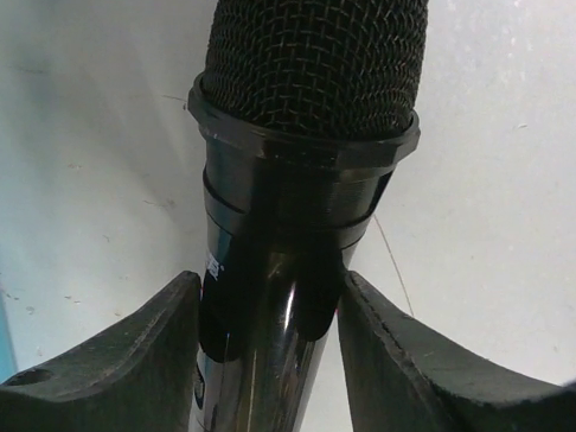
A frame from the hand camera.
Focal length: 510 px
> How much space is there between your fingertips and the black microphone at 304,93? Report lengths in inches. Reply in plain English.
Straight-line range from the fingertips to the black microphone at 304,93: 2.7 in.
